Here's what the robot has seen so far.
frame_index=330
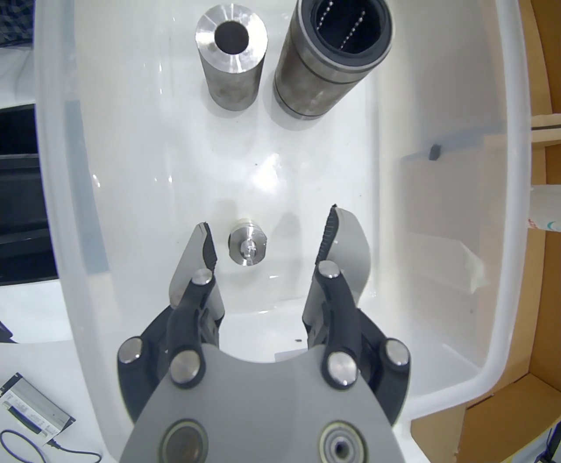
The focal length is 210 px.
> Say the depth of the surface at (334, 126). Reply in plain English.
The camera is 171 mm from the surface at (334, 126).
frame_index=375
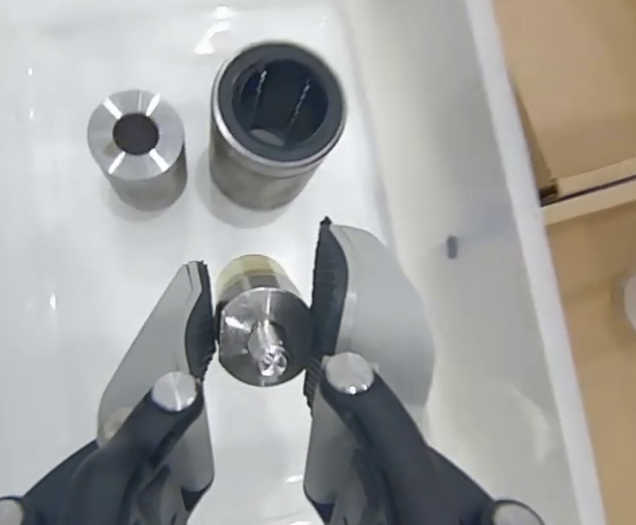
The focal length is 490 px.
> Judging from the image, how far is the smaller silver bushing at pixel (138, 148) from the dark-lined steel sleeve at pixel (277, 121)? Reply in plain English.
Straight line: 62 mm.
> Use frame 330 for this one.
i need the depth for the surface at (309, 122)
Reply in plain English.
169 mm, roughly.
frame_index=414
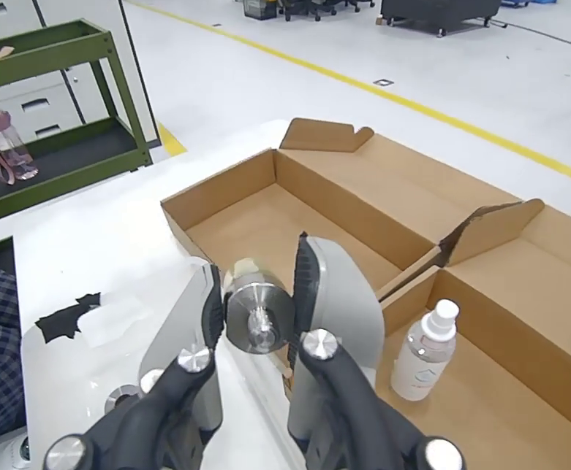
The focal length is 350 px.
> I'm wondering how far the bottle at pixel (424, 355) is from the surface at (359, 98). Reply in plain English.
Looks like 2362 mm.
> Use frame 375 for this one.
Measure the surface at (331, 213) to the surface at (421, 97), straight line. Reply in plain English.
~73 mm
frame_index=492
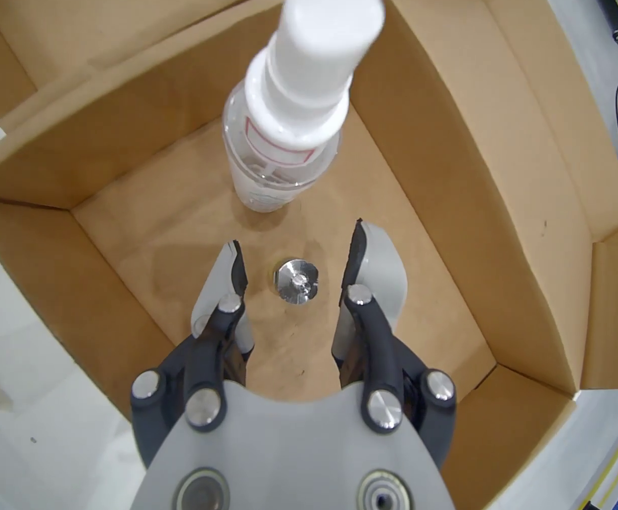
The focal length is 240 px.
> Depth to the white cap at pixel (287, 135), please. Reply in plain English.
The camera is 56 mm from the white cap at pixel (287, 135).
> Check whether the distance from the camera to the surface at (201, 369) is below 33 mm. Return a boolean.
false
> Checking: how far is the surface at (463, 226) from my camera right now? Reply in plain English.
That's 169 mm.
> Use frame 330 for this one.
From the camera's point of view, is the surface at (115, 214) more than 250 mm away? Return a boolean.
false
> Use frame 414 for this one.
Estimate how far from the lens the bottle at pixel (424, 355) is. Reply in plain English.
Around 282 mm.
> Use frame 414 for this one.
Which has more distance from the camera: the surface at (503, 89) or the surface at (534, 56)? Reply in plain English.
Probably the surface at (534, 56).
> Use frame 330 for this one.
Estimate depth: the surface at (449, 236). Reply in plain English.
About 122 mm from the camera.
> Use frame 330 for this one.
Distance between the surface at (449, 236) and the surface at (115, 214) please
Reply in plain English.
My estimate is 231 mm.
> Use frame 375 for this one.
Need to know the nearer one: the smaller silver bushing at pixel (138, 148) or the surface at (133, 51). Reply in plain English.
That's the smaller silver bushing at pixel (138, 148).
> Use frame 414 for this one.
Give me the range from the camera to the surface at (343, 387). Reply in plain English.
Depth: 78 mm.
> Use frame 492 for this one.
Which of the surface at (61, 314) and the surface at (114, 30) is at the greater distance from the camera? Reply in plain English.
The more distant is the surface at (114, 30).
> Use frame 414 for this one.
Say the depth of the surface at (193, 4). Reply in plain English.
5120 mm or so.
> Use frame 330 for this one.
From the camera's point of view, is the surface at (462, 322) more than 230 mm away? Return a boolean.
false
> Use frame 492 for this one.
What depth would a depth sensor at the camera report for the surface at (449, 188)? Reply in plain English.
About 158 mm from the camera.
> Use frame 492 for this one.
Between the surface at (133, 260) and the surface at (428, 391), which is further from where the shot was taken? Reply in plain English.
The surface at (133, 260) lies farther out.
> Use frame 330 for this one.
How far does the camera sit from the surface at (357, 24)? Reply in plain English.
The depth is 107 mm.
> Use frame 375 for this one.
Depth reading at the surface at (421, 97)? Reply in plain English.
The depth is 216 mm.
